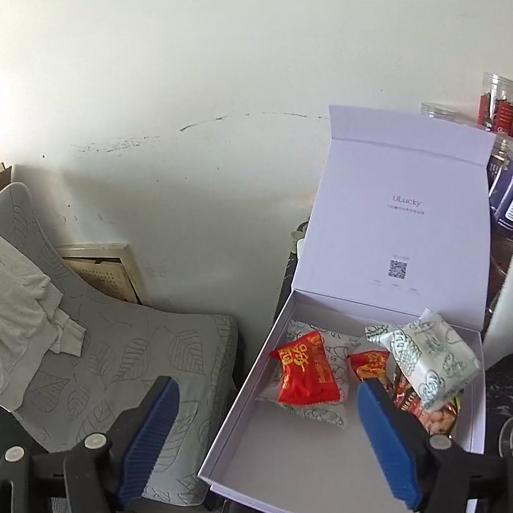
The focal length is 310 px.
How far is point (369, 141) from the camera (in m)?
0.36
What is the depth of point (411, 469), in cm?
6.4
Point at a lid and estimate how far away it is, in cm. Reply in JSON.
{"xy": [398, 232], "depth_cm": 32.3}
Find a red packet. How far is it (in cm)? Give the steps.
Pixel: (308, 377)
Endpoints: (281, 380), (329, 364)
Size in the image = √((329 − 281)² + (380 − 364)²) = 51 px
Real size ≈ 4.6 cm
Distance from the camera = focal length × real size ÷ size in the image = 310 × 4.6 ÷ 51 = 28.0 cm
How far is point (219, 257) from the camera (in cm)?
69.3
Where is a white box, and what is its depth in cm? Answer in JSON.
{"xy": [404, 183], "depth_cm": 33.5}
